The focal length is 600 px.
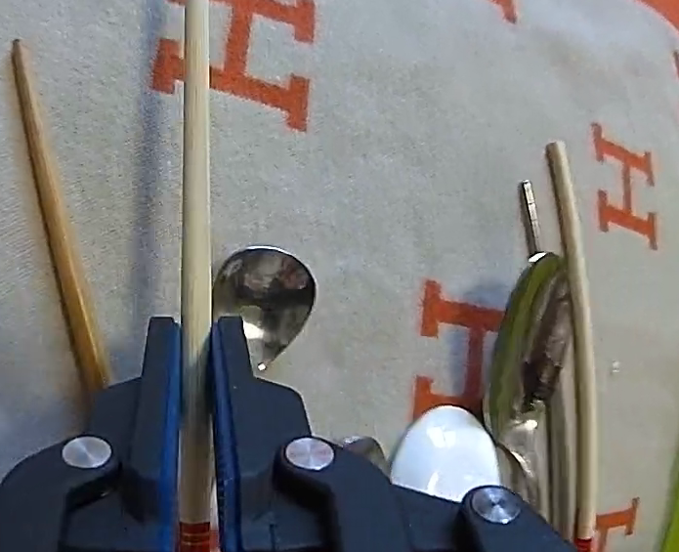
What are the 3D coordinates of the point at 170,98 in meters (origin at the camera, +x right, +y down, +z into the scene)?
(-0.044, -0.047, 0.151)

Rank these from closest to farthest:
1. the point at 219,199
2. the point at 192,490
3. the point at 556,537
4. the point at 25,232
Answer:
the point at 556,537, the point at 192,490, the point at 25,232, the point at 219,199

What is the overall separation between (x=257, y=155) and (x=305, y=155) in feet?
0.048

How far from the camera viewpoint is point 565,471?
202mm

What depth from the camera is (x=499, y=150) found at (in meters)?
0.203

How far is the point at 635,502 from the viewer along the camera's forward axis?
0.755ft

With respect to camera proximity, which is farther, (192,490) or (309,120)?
(309,120)

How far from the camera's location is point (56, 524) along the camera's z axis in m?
0.066

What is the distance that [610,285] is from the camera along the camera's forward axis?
0.742 feet

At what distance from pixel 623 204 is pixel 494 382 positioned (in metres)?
0.113

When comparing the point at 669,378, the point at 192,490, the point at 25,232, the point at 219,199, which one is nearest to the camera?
the point at 192,490

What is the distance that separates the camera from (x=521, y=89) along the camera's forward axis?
21.3 cm

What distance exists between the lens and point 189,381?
11.6cm

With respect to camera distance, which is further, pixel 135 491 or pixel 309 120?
pixel 309 120

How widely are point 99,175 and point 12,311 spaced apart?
0.041m

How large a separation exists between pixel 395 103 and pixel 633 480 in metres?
0.188

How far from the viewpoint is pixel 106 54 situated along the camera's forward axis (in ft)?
0.469

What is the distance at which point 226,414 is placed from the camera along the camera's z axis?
97 mm

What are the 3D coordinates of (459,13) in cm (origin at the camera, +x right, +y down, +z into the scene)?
(4.8, -9.3, 20.3)

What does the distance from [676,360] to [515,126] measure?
0.139 metres

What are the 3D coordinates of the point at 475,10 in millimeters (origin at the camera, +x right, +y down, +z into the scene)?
(55, -96, 207)

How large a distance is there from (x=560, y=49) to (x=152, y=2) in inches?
6.59

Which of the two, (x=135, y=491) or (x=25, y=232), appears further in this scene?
(x=25, y=232)
